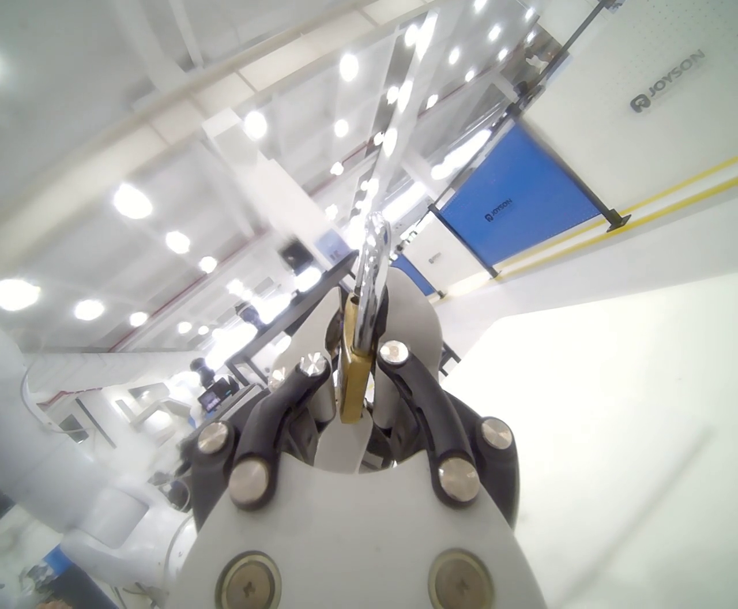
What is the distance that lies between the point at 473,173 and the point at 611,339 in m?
2.633

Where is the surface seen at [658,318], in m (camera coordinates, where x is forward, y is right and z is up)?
(0.308, 0.360, -0.031)

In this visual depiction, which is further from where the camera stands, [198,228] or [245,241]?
[245,241]

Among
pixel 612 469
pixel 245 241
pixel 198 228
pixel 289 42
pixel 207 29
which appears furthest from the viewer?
pixel 245 241

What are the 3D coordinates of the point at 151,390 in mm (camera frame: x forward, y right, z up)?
(5070, -3925, -1844)

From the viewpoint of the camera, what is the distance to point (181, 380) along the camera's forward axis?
17.659 ft

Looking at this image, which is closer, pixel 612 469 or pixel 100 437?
pixel 612 469

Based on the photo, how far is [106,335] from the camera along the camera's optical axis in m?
4.140

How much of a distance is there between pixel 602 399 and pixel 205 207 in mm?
4207

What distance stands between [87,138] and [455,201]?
136.87 inches

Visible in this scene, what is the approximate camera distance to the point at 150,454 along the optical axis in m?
4.266

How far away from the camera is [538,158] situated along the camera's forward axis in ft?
6.737

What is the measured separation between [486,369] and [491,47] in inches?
233.47

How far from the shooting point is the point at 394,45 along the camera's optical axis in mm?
3447

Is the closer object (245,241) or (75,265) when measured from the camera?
(75,265)

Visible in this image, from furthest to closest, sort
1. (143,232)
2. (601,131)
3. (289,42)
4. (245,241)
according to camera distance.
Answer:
(245,241) > (143,232) > (289,42) > (601,131)

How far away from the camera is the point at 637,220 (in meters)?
1.677

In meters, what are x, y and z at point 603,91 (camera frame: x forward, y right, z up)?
(1.476, 1.421, 1.176)

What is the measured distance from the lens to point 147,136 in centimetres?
227.5

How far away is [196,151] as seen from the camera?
9.385 ft

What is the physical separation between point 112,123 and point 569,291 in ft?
12.719

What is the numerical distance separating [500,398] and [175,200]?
12.598 feet

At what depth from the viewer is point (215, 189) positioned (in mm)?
3459
